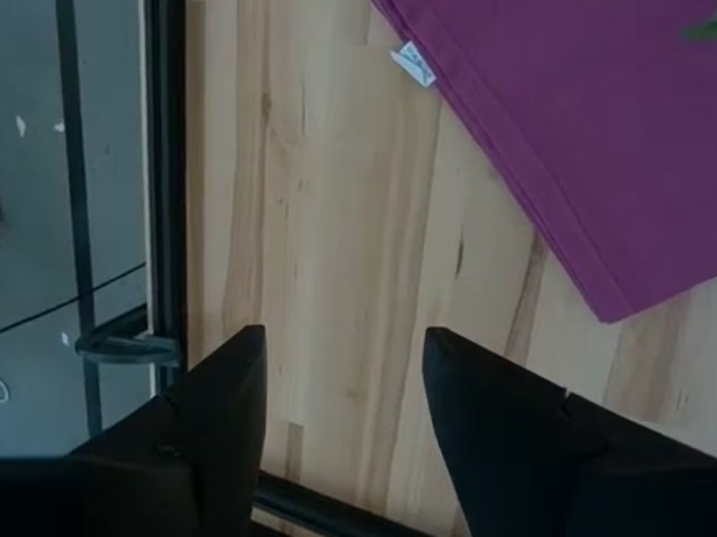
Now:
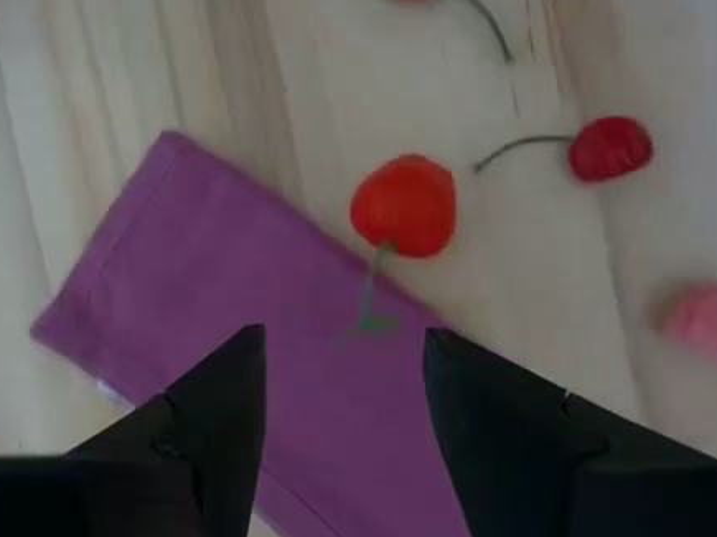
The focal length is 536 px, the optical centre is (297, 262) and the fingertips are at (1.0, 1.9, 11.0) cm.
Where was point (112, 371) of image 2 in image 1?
[427, 34]
